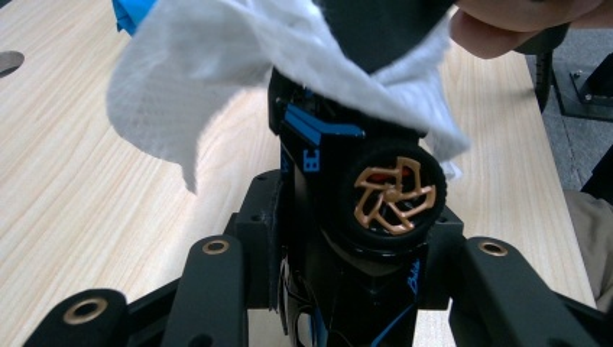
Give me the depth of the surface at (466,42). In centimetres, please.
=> The camera is 14.3 centimetres from the surface at (466,42).
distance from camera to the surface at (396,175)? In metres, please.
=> The camera is 0.065 metres from the surface at (396,175).
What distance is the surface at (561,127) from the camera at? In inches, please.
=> Close to 41.0 inches.
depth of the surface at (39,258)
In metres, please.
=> I'd say 0.201 metres.
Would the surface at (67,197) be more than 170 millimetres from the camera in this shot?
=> yes
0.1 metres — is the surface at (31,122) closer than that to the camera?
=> no
